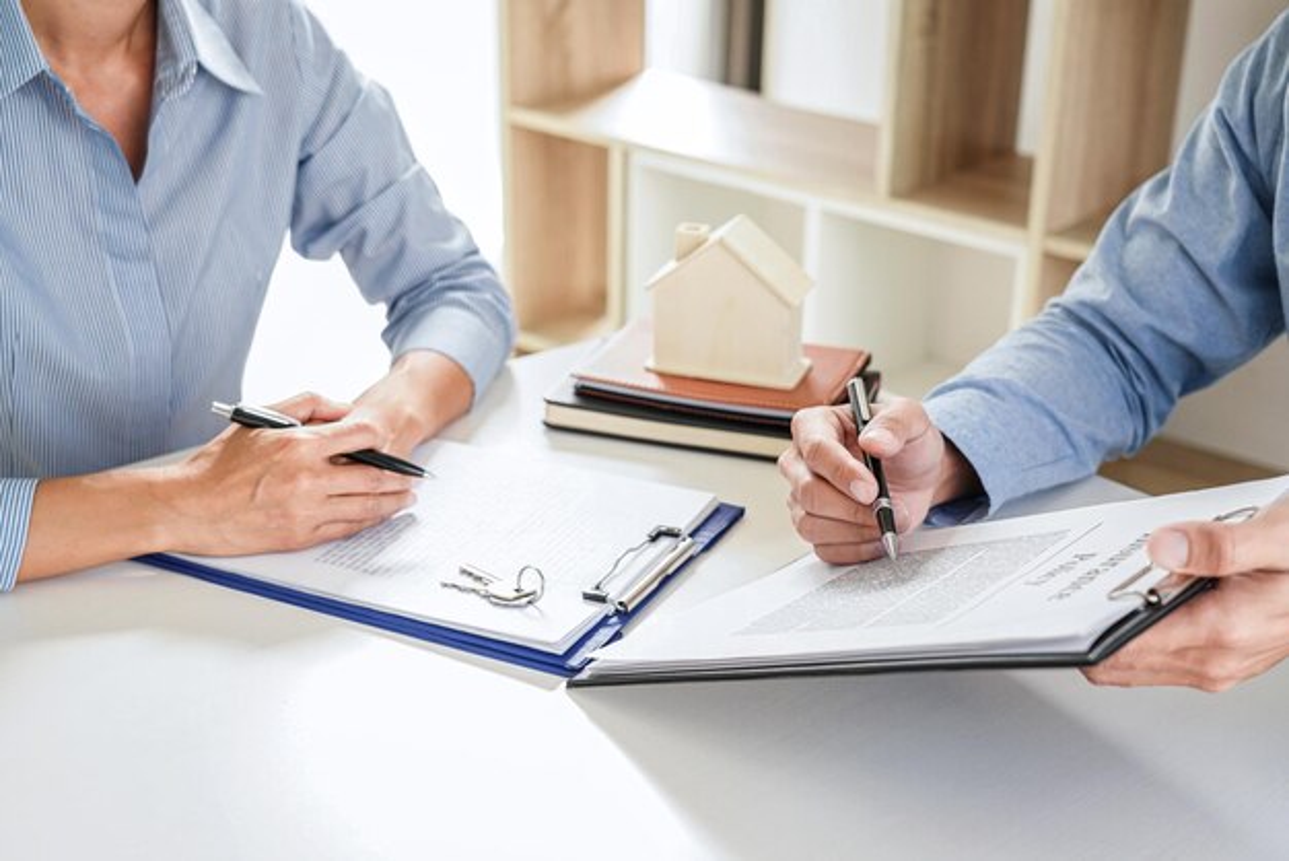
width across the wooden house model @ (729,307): 0.1 metres
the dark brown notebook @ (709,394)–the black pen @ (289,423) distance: 0.3 metres
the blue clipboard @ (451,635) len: 0.3 metres
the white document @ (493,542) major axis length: 0.3 metres
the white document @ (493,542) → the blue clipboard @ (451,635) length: 0.1 metres
